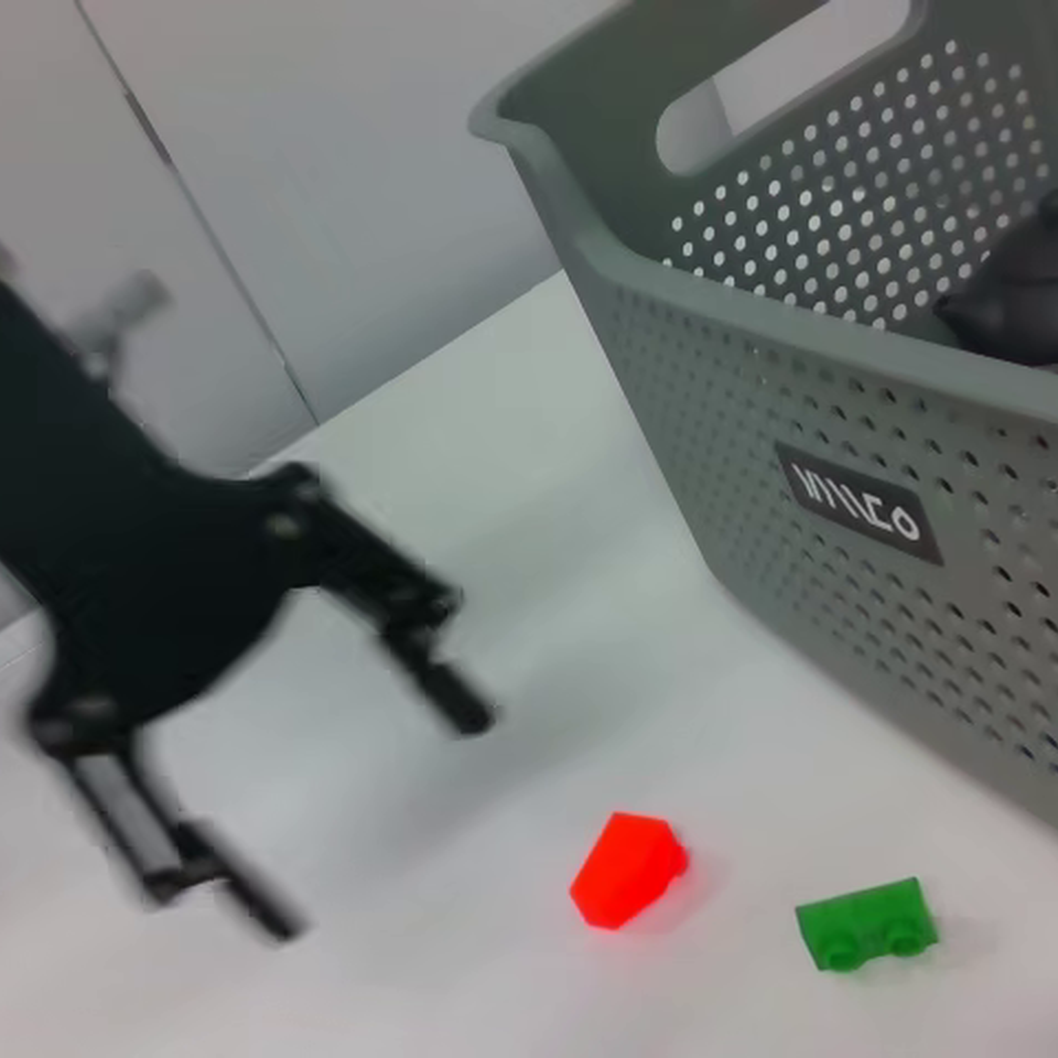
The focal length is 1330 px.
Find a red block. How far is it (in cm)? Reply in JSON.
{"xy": [631, 869], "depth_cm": 39.0}
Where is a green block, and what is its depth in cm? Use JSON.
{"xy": [867, 926], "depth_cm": 34.2}
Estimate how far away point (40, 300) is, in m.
0.742
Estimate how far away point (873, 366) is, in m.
0.270
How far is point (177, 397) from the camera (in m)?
0.789
